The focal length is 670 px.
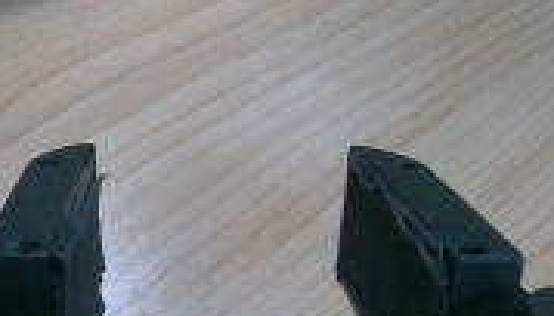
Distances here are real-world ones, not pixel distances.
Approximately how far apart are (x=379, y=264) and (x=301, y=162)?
0.096 m

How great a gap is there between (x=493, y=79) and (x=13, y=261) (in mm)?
204

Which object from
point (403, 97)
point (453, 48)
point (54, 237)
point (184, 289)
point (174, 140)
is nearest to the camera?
point (54, 237)

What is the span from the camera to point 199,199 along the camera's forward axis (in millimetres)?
176

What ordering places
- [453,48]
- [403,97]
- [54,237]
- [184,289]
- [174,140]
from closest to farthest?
[54,237], [184,289], [174,140], [403,97], [453,48]

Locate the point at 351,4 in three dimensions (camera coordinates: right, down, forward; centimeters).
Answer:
(2.4, -5.3, 24.4)

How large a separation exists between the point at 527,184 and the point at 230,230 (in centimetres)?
10.1

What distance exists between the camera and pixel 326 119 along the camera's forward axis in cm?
20.9

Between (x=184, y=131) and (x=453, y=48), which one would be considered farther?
(x=453, y=48)

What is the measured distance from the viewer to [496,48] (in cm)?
25.7

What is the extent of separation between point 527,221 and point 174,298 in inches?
4.45

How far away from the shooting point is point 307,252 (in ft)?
0.584

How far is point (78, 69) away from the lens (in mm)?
187

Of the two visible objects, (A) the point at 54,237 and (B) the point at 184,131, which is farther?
(B) the point at 184,131

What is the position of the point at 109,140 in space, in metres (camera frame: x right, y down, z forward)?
(-0.045, -0.005, 0.177)

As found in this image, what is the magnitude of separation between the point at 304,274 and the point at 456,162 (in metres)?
0.069

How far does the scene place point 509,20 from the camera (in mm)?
269

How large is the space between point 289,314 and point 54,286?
0.097 metres

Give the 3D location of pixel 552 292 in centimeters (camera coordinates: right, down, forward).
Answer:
(3.1, 1.6, 8.1)

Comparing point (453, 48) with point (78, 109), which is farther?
point (453, 48)

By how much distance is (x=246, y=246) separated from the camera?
17.3 centimetres

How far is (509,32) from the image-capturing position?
0.265 m

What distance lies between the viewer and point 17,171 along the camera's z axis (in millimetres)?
162
